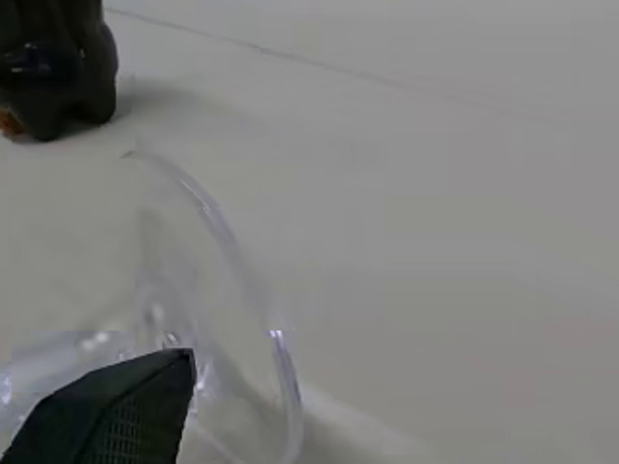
what is distance of point [76, 115] to the camera Answer: ~34.6 centimetres
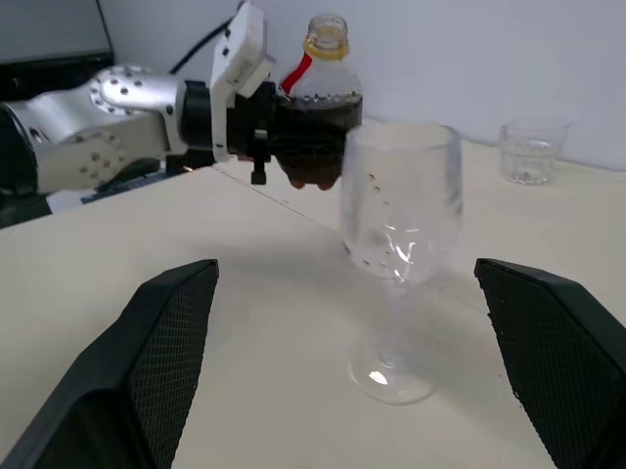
what is distance of point [263, 108] to the camera Answer: ~28.0 centimetres
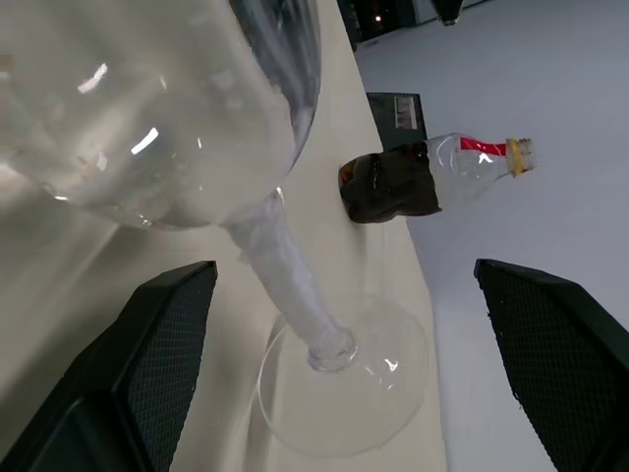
what is distance of point [529, 332] to the camera Answer: ~8.0 centimetres
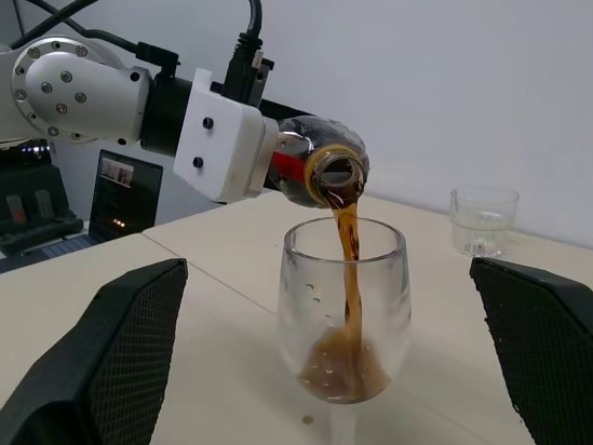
what is distance of the bottle near [315, 166] to the camera Answer: ~21.1 centimetres
